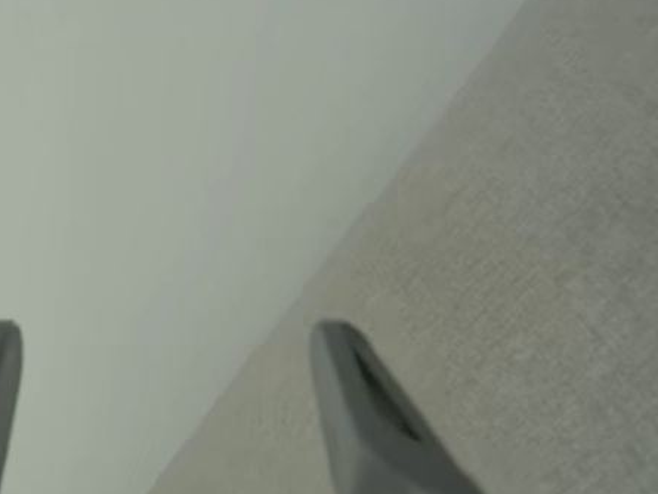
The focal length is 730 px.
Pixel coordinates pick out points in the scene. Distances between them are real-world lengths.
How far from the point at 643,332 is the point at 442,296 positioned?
0.10 metres

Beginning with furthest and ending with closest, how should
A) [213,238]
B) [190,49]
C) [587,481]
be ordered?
[213,238]
[190,49]
[587,481]

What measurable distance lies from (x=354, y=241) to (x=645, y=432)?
0.821 feet

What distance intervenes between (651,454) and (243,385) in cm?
30.9

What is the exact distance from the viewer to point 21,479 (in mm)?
752

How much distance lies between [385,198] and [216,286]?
0.908 feet

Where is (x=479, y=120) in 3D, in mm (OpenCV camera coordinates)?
(75, -65, 404)

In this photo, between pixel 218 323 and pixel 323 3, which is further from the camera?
pixel 218 323

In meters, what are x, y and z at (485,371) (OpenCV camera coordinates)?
(0.057, 0.047, 0.288)

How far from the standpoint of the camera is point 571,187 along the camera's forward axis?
0.31 meters

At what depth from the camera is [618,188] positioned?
28.5cm

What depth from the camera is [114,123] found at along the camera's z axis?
601 mm

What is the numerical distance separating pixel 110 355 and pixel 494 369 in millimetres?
504

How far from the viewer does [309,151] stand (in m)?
0.64

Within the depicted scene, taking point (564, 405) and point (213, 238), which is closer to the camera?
point (564, 405)

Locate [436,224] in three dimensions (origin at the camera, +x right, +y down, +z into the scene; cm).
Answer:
(5.1, -1.1, 37.7)

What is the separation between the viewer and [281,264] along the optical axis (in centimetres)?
68.2

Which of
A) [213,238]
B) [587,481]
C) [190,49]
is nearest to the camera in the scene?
[587,481]

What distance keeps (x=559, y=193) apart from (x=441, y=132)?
0.14 m

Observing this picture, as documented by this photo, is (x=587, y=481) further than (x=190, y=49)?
No

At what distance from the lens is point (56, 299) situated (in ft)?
2.17

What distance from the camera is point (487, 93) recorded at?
0.41m

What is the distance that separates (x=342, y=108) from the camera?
2.060ft
